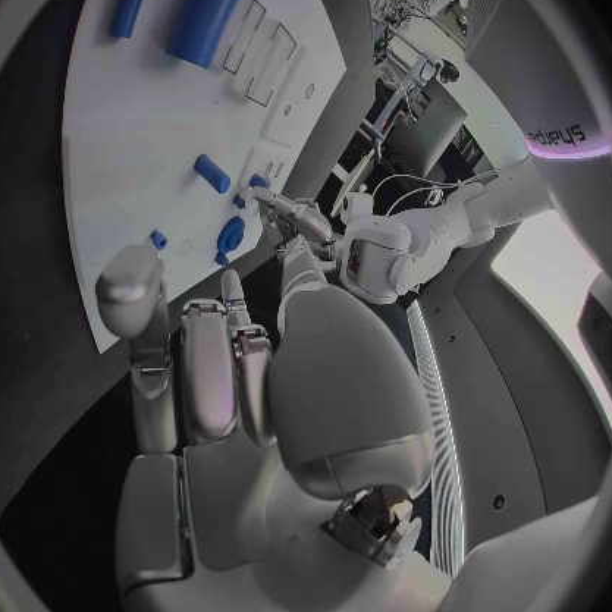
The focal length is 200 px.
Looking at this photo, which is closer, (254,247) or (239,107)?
(239,107)

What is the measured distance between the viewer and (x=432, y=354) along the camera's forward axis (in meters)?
2.028

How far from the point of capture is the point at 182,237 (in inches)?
7.84

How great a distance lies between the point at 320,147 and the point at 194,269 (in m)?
0.387

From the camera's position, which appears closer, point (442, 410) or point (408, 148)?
point (408, 148)

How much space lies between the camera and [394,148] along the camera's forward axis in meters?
1.282

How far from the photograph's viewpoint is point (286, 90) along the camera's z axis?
0.189 metres

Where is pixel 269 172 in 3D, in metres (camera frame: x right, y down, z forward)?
(-0.057, -0.178, 0.294)

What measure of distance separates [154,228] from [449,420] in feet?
6.629

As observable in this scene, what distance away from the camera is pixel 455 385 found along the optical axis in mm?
1497

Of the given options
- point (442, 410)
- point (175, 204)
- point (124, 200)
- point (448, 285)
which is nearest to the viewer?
point (124, 200)

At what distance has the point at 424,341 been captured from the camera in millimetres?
2276

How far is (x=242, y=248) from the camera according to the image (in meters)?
0.422

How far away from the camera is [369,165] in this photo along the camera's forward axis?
164.6 centimetres

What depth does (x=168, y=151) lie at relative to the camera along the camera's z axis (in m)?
0.115

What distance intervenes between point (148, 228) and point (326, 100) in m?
0.341

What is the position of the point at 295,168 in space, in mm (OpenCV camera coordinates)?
(-18, -248, 401)

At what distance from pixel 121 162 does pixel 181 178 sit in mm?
63

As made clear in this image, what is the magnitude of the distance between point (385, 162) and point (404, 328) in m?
1.793

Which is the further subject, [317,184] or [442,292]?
[442,292]

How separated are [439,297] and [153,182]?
304.3 cm

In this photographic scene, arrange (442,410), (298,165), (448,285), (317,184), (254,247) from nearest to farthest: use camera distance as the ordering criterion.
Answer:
1. (298,165)
2. (254,247)
3. (317,184)
4. (442,410)
5. (448,285)

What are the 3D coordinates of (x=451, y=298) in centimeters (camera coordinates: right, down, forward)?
(186.6, -7.4, 216.9)
